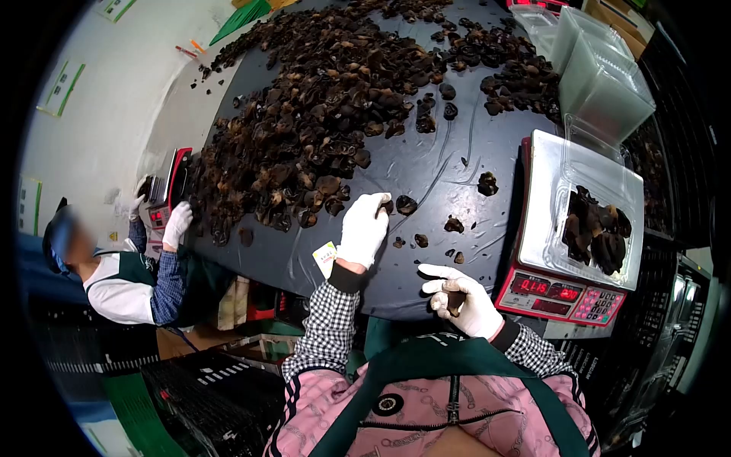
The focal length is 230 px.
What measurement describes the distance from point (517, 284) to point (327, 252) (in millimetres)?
370

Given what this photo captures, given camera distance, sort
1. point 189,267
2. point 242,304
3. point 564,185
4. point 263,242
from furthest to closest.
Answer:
point 242,304, point 189,267, point 263,242, point 564,185

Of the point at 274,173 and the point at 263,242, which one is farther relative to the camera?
the point at 263,242

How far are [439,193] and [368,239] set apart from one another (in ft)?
0.57

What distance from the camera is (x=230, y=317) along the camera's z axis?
81.6 centimetres

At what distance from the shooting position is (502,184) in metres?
0.40

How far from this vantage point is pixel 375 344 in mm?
445

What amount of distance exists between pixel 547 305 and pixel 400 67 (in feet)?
1.88

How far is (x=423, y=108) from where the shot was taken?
45.2cm

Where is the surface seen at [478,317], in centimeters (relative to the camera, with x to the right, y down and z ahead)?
(16.1, 14.2, 31.0)

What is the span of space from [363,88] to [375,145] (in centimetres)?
13.1

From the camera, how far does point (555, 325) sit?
0.33m

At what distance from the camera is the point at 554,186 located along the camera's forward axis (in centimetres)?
28.0

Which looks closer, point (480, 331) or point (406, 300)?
point (480, 331)

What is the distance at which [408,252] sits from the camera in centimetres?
43.8

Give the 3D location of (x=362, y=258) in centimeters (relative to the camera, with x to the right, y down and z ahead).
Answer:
(-1.6, 5.3, 35.9)

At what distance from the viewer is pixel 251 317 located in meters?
0.99

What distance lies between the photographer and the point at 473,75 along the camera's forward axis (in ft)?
1.46

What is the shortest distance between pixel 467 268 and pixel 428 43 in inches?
22.74

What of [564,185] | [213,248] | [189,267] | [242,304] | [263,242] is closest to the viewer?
[564,185]

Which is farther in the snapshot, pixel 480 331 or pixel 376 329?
pixel 376 329

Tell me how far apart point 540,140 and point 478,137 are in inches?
5.86

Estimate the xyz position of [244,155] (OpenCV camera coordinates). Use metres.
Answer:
(-0.301, -0.161, 0.474)
